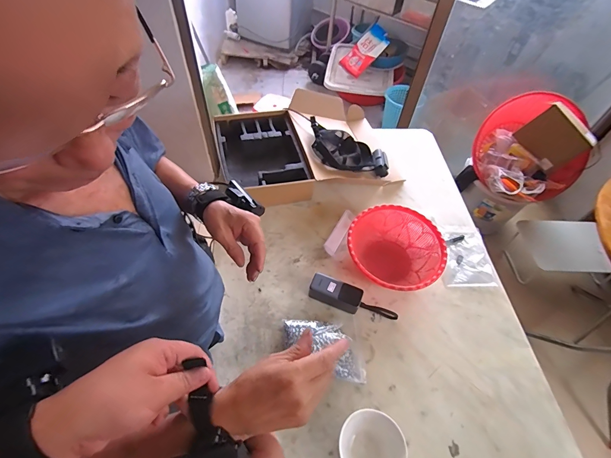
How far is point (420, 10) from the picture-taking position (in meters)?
2.100

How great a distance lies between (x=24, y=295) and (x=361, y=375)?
0.655 m

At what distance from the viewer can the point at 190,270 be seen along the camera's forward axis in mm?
514

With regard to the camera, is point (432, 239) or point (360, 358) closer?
point (360, 358)

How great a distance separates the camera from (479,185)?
62.95 inches

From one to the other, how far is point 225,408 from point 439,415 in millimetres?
585

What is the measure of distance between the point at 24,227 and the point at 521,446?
3.061 feet

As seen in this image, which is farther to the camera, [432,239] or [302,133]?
[302,133]

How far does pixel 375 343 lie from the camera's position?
0.798 metres

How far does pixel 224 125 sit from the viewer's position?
1.115 meters

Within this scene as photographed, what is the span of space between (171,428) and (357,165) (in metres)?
0.909

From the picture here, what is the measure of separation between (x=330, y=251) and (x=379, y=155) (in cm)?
39.7

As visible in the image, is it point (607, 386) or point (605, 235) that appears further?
point (607, 386)

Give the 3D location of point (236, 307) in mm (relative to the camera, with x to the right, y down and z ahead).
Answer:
(-175, 198, 818)

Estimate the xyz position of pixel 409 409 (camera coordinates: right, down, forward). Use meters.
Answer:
(0.229, 0.397, 0.716)

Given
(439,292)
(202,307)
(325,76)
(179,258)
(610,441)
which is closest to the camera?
(179,258)

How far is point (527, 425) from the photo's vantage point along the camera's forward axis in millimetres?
708

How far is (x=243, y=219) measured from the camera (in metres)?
0.482

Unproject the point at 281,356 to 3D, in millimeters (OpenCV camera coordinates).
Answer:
(-27, 142, 360)

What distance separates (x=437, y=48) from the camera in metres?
1.396

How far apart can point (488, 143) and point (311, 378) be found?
1.731 metres

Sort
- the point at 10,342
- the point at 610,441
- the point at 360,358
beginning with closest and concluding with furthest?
the point at 10,342 < the point at 360,358 < the point at 610,441

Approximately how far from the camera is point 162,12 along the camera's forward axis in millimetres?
1217
